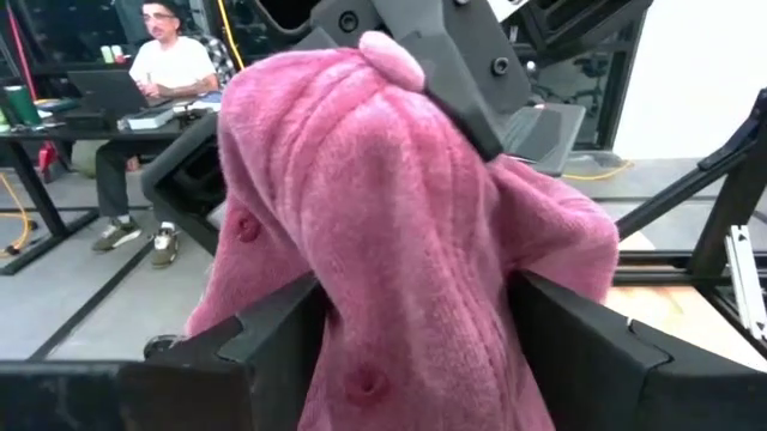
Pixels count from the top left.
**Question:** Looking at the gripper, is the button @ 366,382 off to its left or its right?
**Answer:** Left

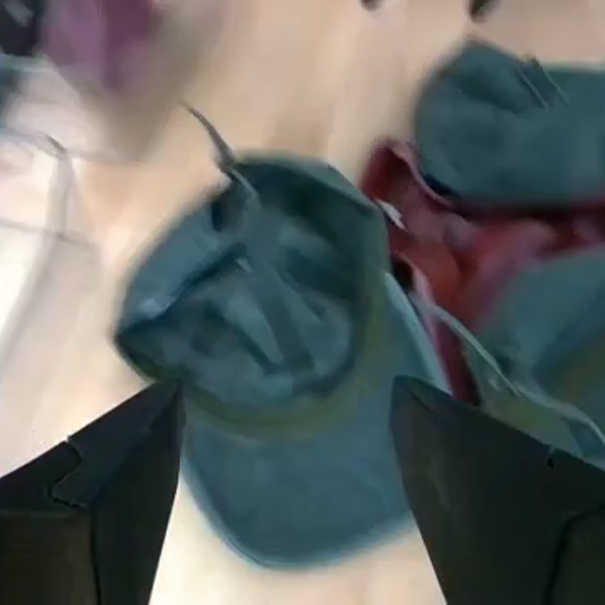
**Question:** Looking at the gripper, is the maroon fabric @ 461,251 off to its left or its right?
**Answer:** Right

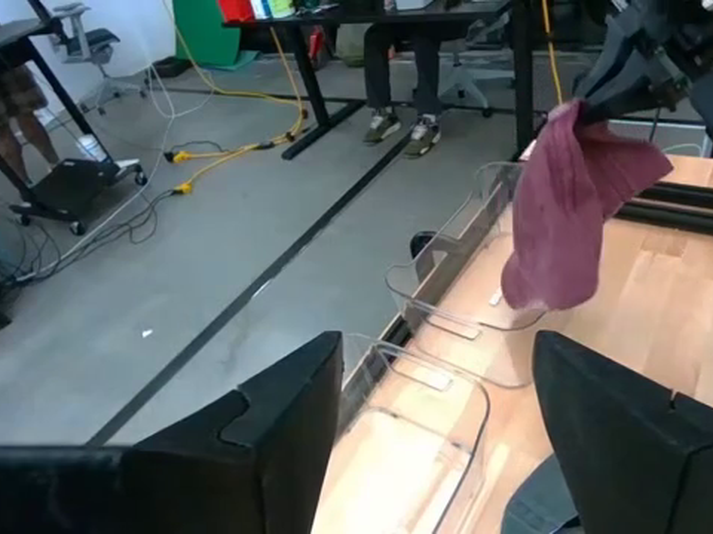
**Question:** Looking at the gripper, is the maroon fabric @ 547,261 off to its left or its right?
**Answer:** Right

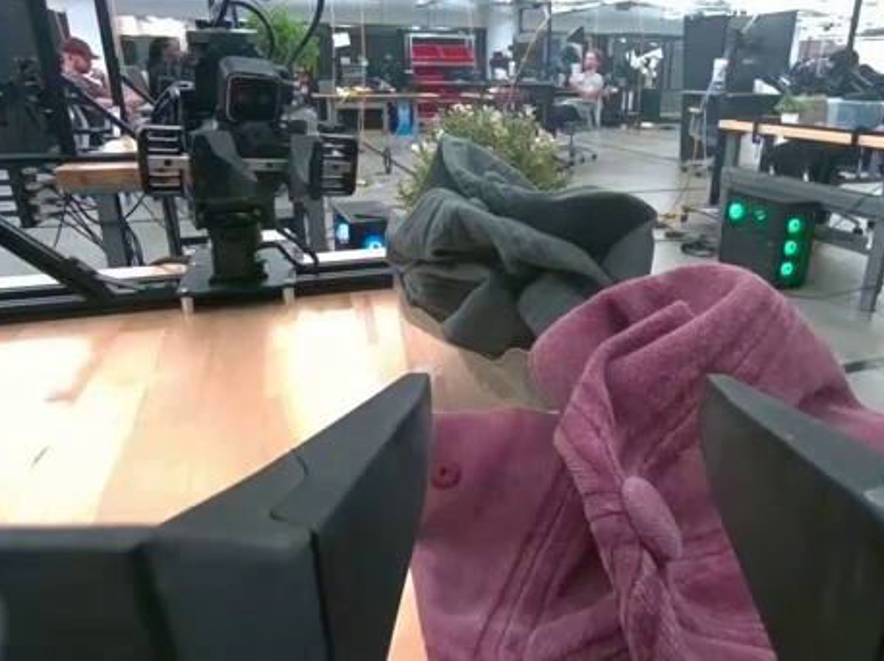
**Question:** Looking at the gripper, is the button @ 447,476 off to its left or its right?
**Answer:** Left

